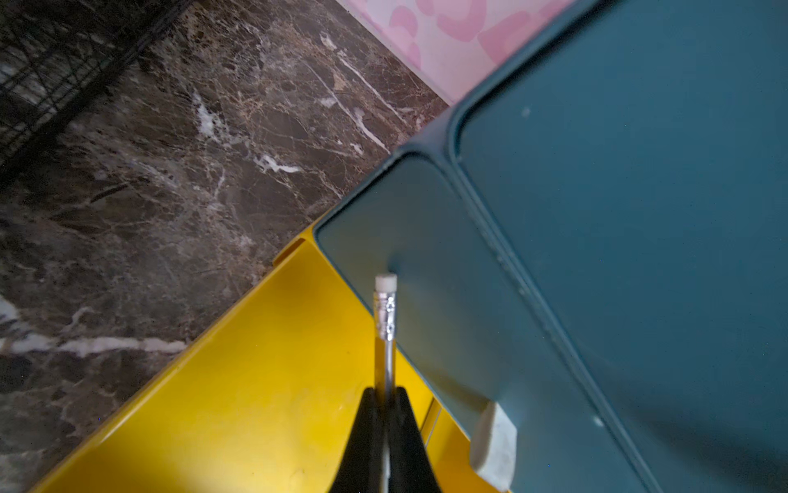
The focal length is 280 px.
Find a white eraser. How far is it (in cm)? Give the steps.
Location: (493, 440)
Opposite edges: (470, 444), (516, 448)
Apparent span = √((516 - 470)² + (448 - 444)²) = 46 px
Actual span ≈ 1.6 cm
Distance from the camera = focal length × actual span / apparent span = 280 × 1.6 / 46 = 9.7 cm
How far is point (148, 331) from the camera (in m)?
0.141
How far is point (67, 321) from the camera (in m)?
0.127
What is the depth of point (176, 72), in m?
0.173
